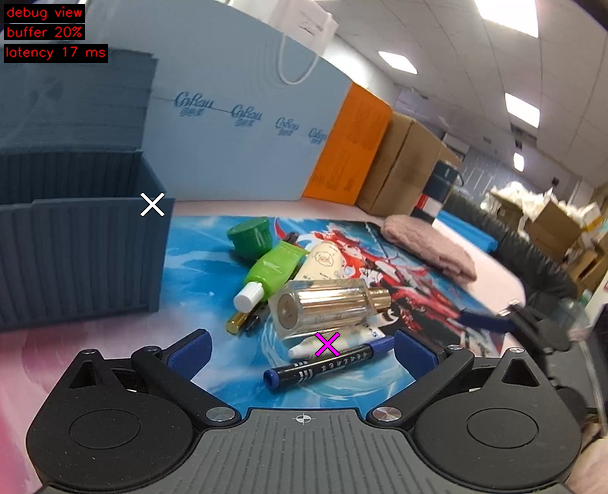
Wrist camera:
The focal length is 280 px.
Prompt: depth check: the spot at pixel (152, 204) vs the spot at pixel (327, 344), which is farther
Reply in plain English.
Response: The spot at pixel (327, 344) lies farther out.

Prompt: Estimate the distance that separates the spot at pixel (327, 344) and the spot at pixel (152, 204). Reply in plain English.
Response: That's roughly 0.163 m.

